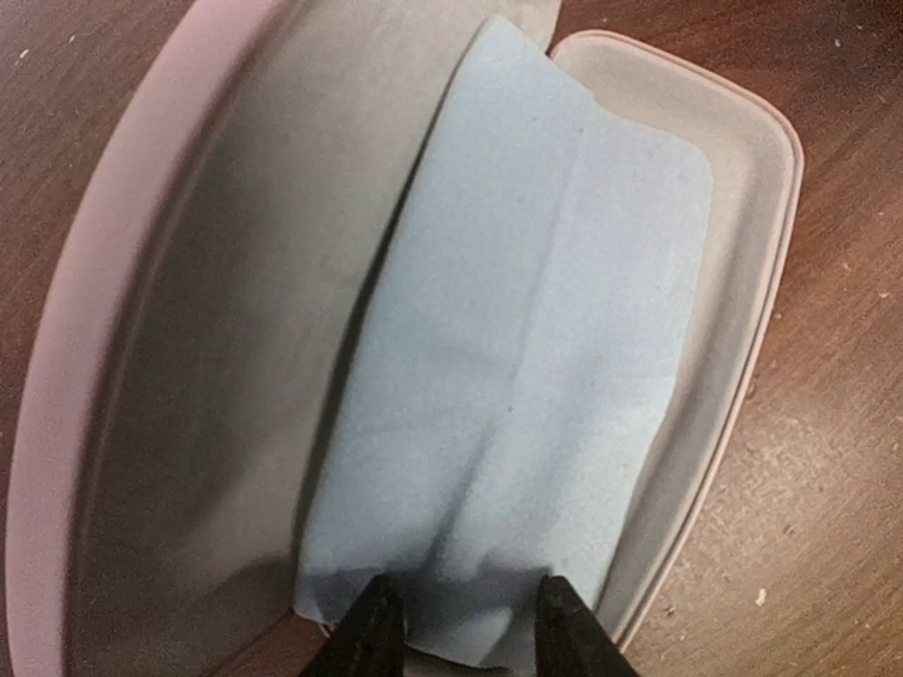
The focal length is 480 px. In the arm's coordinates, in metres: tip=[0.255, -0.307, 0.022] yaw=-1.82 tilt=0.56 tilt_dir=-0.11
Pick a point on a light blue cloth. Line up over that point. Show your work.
Light blue cloth: pixel (512, 377)
Where the gripper would land: (468, 598)
Error right in the picture ≈ 0.009 m
Error up in the picture ≈ 0.048 m
Picture right, in the arm's axes = (cos(yaw), sin(yaw)) = (cos(-1.82), sin(-1.82)) = (-0.247, -0.969)
Picture up, in the arm's axes = (-sin(yaw), cos(yaw)) = (0.969, -0.247)
Move = error right × picture right + error up × picture up = 0.009 × (-0.247, -0.969) + 0.048 × (0.969, -0.247) = (0.044, -0.021) m
New position = tip + move = (0.255, -0.307) + (0.044, -0.021) = (0.299, -0.328) m
Length of the move = √(0.044² + (-0.021)²) = 0.049 m
Already lined up (within 0.02 m)? 0.049 ≥ 0.02, so no
